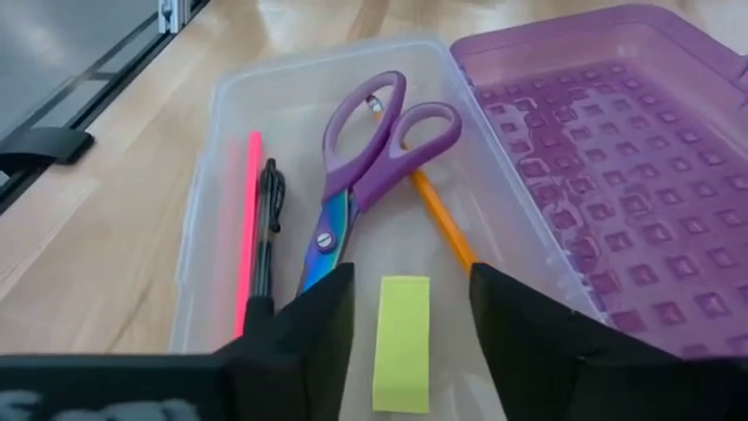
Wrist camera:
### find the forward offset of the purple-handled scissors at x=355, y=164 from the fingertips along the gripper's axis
Approx. 8.5 cm

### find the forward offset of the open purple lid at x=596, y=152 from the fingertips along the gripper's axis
Approx. 10.0 cm

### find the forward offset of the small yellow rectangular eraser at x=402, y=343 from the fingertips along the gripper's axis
Approx. 1.5 cm

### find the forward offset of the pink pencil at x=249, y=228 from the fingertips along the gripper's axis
Approx. 6.9 cm

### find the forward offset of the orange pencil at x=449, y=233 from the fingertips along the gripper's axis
Approx. 5.6 cm

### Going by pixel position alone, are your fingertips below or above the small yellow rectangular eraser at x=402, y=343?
Above

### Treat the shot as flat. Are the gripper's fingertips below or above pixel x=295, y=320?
Above

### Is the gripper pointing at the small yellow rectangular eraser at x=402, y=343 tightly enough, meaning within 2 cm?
No

